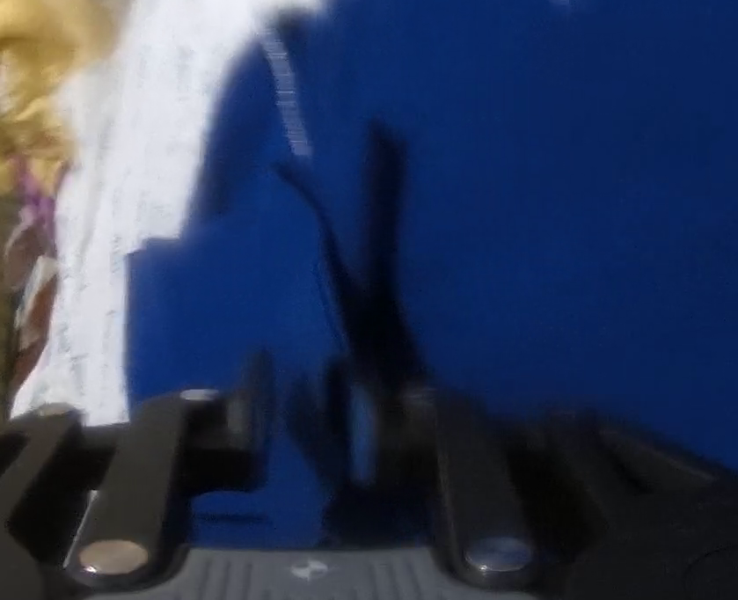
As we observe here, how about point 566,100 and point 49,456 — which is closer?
point 49,456

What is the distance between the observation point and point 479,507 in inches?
2.74

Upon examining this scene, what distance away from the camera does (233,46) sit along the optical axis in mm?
338

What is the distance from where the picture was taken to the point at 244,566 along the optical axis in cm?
5.9

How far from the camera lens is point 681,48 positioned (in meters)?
0.11

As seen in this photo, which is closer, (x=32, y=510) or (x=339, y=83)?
(x=32, y=510)

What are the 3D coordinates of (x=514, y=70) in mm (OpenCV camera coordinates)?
(36, -55, 151)

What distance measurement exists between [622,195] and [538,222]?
2.2 centimetres

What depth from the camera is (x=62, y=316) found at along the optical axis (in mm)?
647

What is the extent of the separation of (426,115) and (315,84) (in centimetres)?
7.6

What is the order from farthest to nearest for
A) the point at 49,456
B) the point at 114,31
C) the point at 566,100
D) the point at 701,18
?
the point at 114,31 → the point at 566,100 → the point at 701,18 → the point at 49,456

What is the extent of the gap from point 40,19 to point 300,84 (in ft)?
2.39

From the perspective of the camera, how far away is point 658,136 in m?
0.11

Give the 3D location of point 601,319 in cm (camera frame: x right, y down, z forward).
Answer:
(4.5, 0.5, 12.2)

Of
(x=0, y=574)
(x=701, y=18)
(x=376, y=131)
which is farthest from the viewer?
(x=376, y=131)

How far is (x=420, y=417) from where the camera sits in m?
0.10

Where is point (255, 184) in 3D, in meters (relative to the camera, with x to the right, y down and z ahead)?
(-0.046, -0.046, 0.258)

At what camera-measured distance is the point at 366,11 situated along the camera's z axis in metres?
0.21

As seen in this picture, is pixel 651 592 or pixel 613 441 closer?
pixel 651 592

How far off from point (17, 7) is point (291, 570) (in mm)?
940

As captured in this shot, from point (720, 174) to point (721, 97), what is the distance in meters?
0.01

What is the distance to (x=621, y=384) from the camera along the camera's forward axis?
0.12 metres
